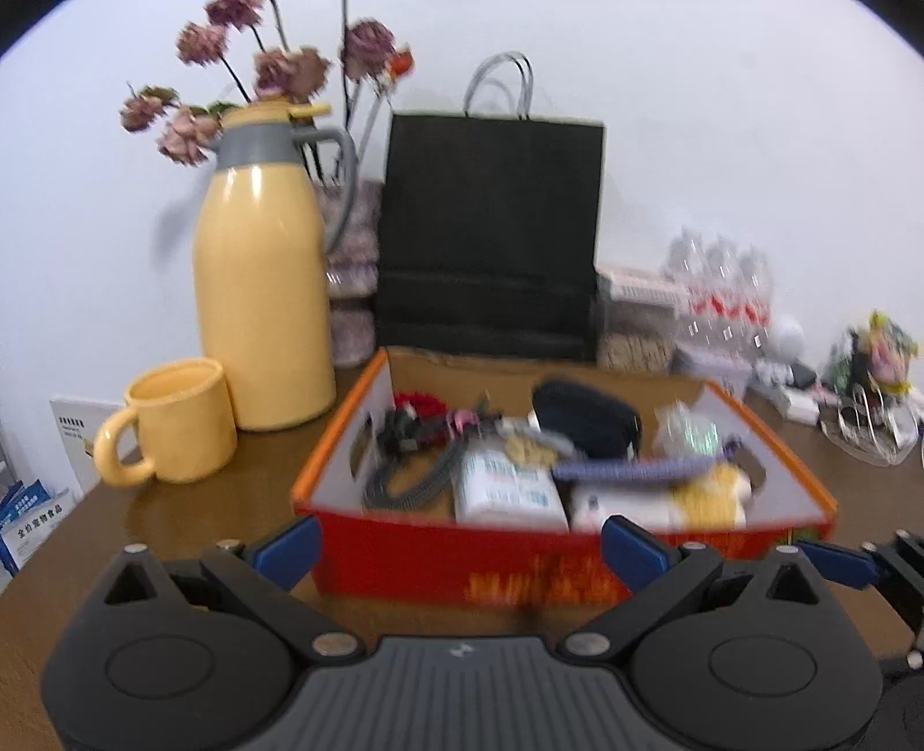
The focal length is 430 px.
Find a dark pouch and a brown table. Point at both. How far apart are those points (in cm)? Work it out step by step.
Dark pouch: pixel (584, 416), depth ≈ 25.0 cm
Brown table: pixel (191, 520), depth ≈ 27.2 cm
Difference across the image ≈ 29.0 cm
Depth difference = 27.2 - 25.0 = 2.2 cm
Straight-line distance = √(difference across the image² + depth difference²) = √(29.0² + 2.2²) = 29.1 cm
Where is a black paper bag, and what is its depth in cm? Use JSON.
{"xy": [491, 231], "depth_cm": 46.7}
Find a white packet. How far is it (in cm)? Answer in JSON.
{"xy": [509, 486], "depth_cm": 26.4}
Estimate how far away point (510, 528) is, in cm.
19.1
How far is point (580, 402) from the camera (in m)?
0.249
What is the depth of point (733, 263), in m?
0.530
